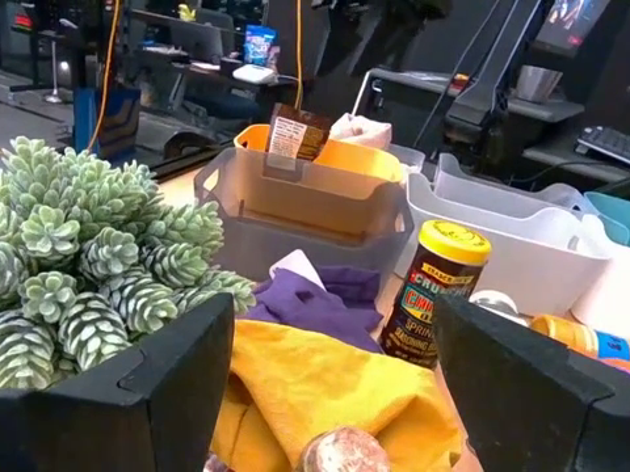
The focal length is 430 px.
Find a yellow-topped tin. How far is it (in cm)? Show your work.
Pixel: (450, 240)
Edges: (422, 229), (489, 256)
Span in pixels = sqrt((489 - 422)^2 + (256 - 229)^2) = 72 px
True span ≈ 4.7 cm
Distance from the camera = focal length * true span / span in pixels = 430 * 4.7 / 72 = 28.1 cm
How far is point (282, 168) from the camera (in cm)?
49.5
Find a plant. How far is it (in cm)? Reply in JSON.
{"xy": [91, 289], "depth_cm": 17.1}
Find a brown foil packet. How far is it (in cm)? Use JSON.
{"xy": [298, 137], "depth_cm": 54.7}
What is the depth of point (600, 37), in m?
1.744
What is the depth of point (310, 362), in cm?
25.4
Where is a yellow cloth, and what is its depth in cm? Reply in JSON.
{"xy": [310, 386], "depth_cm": 24.2}
